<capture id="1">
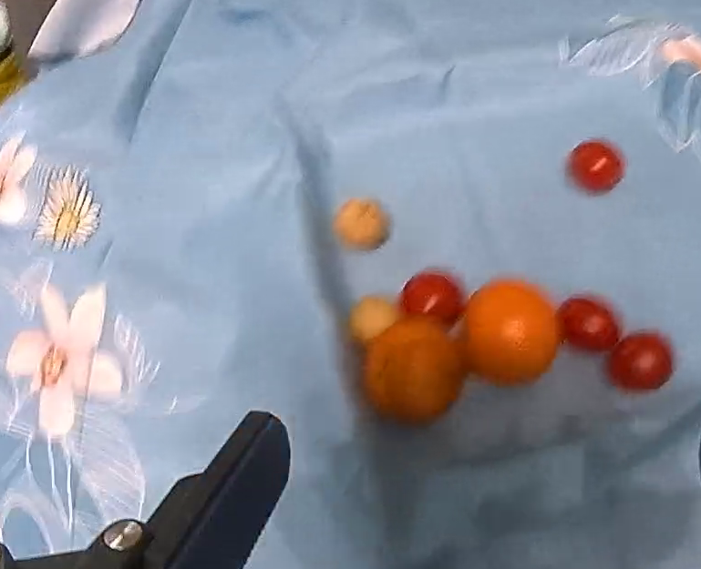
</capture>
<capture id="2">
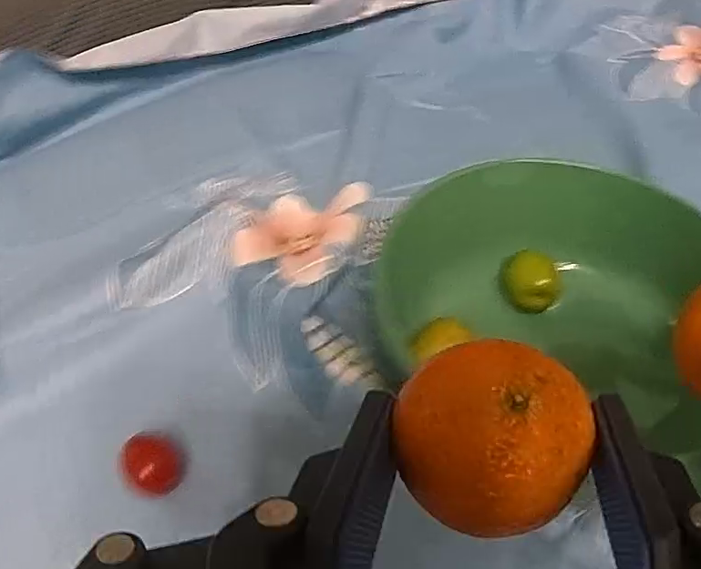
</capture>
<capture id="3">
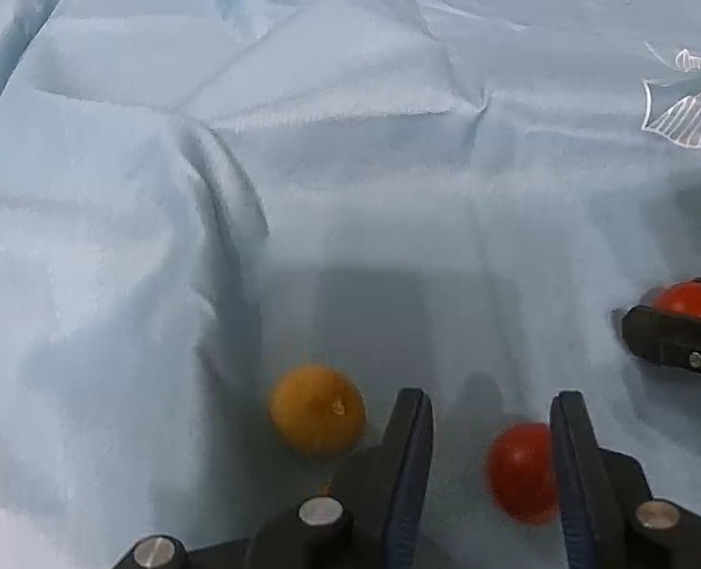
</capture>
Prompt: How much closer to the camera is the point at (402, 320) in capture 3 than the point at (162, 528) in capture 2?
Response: 5.6cm

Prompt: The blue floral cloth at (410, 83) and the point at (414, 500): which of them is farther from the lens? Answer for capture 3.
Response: the blue floral cloth at (410, 83)

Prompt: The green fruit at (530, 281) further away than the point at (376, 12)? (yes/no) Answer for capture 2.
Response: no

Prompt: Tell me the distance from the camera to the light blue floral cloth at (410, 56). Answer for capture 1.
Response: around 35.8cm

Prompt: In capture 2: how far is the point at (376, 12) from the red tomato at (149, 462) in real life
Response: around 52.8cm

